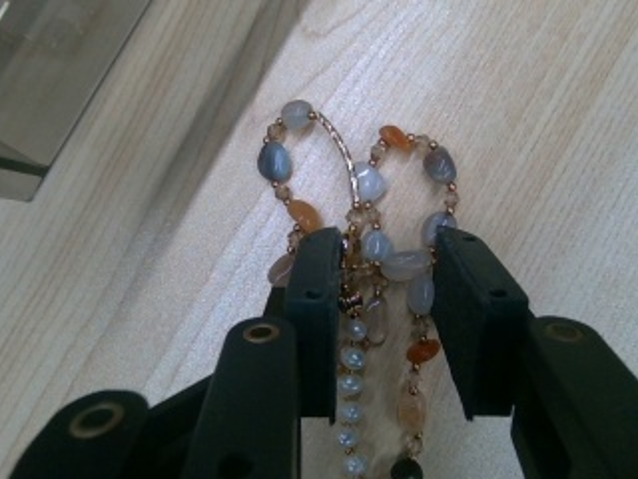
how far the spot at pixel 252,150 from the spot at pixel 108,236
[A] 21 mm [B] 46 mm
B
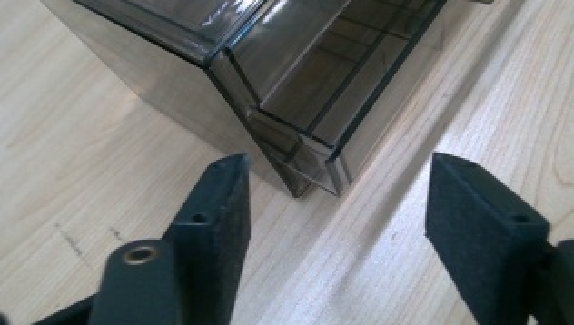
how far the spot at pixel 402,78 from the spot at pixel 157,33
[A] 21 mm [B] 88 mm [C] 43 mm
B
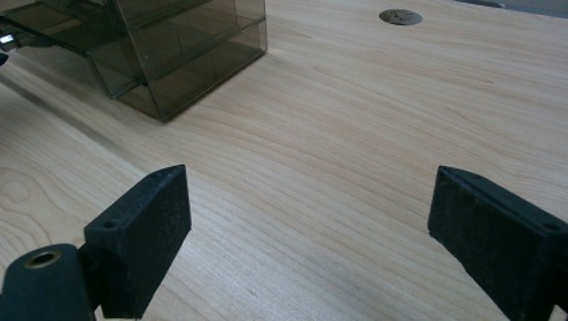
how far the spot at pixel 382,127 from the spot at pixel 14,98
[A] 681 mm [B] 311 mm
B
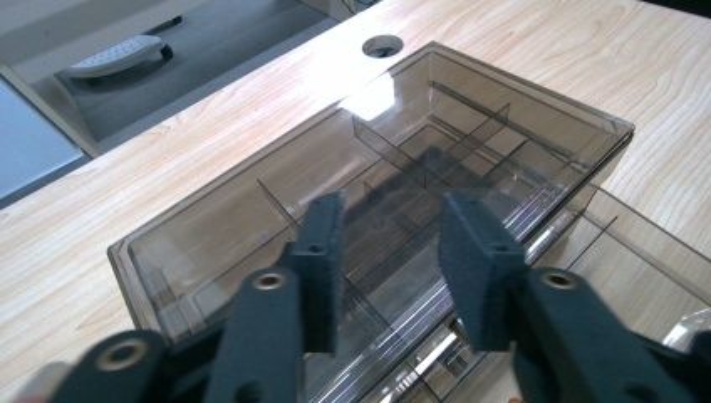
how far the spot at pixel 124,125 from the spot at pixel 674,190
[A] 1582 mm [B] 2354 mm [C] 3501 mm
A
